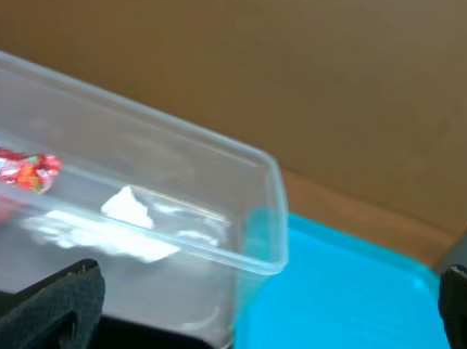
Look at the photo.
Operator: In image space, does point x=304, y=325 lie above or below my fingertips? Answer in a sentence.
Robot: In the frame, point x=304, y=325 is below the fingertips.
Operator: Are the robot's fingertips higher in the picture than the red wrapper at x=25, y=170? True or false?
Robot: False.
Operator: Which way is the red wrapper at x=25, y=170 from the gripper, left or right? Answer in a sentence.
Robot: Measured against the claw, the red wrapper at x=25, y=170 lies left.
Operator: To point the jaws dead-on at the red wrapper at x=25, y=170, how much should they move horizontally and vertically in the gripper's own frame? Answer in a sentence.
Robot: To center the red wrapper at x=25, y=170 on the tool axis, the gripper moves 9.3 inches left and 3.4 inches down.
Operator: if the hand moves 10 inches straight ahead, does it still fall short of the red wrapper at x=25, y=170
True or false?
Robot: false
